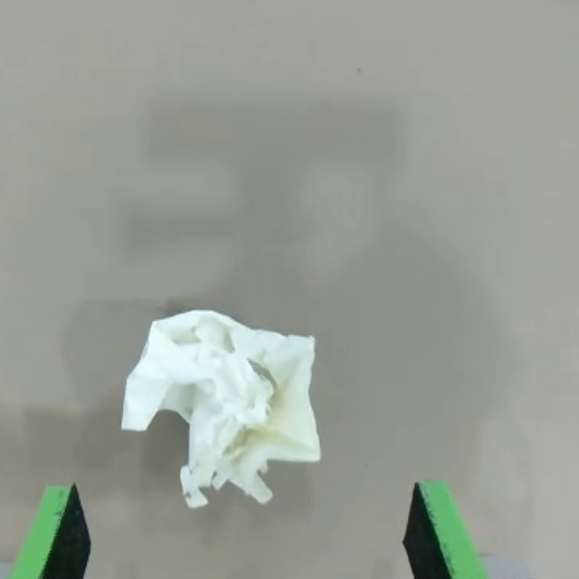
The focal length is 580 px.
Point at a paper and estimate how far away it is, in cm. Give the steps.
Pixel: (236, 380)
Opposite edges: (124, 413), (309, 402)
Apparent size = √((309 - 124)² + (413 - 402)²) = 185 px
True size ≈ 5.4 cm
Depth = focal length · true size / apparent size = 580 · 5.4 / 185 = 16.9 cm
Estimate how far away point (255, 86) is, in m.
0.170
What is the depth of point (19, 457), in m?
0.187
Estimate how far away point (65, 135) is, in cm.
17.0
